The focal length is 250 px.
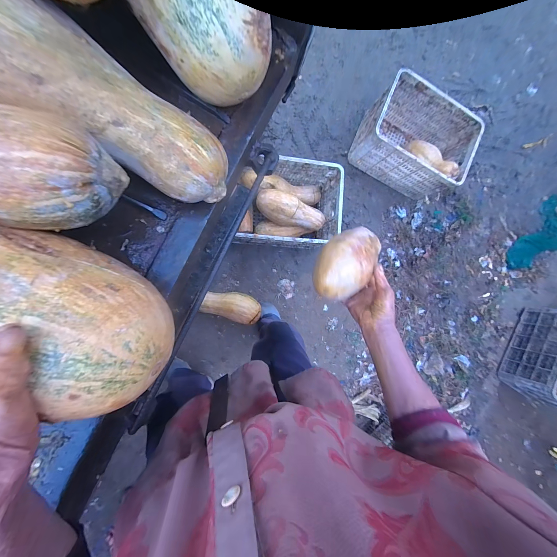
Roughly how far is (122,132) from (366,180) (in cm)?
140.7

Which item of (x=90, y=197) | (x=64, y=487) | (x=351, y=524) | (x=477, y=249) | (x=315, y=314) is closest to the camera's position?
(x=351, y=524)

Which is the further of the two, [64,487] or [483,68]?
[483,68]

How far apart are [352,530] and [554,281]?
2.391 meters

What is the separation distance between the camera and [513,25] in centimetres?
150.9

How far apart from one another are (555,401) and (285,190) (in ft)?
6.426

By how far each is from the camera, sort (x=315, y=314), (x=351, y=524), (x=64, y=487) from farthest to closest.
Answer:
1. (x=315, y=314)
2. (x=64, y=487)
3. (x=351, y=524)

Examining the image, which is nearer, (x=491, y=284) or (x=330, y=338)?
(x=330, y=338)

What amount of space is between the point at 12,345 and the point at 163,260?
0.611 ft

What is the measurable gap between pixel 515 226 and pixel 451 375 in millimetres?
1066

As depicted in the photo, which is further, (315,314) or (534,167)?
(534,167)

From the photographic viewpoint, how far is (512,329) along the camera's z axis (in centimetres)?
158.5

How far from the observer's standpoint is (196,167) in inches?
10.00

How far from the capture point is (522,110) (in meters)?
1.619

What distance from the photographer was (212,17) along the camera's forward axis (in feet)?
0.726

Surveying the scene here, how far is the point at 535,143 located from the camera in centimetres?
162.4

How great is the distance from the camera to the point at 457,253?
1.560 meters

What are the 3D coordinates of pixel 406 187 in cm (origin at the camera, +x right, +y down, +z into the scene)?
(69.9, -49.5, 133.9)

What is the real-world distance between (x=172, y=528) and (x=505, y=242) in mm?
2165

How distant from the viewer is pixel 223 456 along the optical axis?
23.9 centimetres

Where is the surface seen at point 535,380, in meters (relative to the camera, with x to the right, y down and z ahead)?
(1.539, 0.612, 1.469)

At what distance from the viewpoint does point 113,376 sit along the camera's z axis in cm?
18.5

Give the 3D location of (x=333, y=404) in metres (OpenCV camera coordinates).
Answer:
(0.092, 0.208, 0.406)
